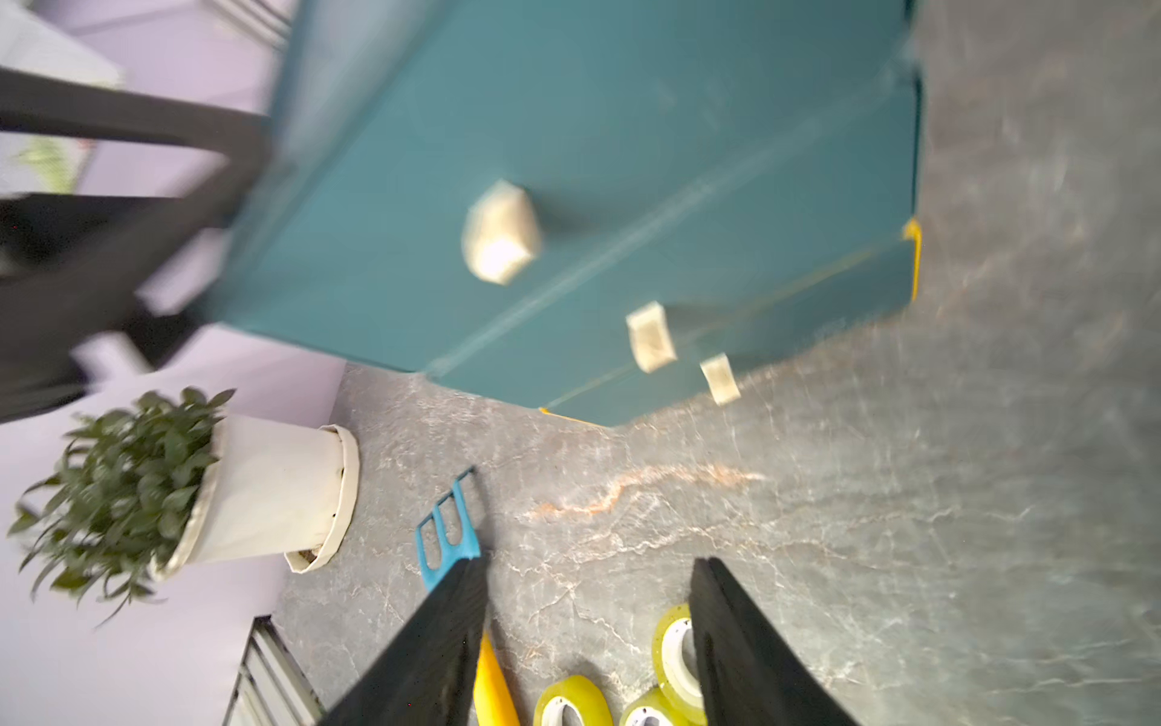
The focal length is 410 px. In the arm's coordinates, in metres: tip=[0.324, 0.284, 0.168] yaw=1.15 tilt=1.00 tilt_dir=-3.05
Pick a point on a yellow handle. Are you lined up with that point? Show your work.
Yellow handle: pixel (491, 690)
Spot straight below the gripper: (767, 552)
Gap right in the image ≈ -0.183 m
Gap up in the image ≈ -0.086 m
Image right, in the arm's axes = (cos(yaw), sin(yaw)) = (cos(1.15), sin(1.15)) = (0.408, 0.913)
Image up, in the arm's axes = (-sin(yaw), cos(yaw)) = (-0.913, 0.408)
Move = gap right × image right + gap up × image up = -0.183 × (0.408, 0.913) + (-0.086) × (-0.913, 0.408) = (0.004, -0.202) m
Goal = tip + move = (0.324, 0.284) + (0.004, -0.202) = (0.328, 0.082) m
Length of the move = √(0.004² + (-0.202)²) = 0.202 m
Lined up (within 0.02 m)? 0.202 ≥ 0.02, so no
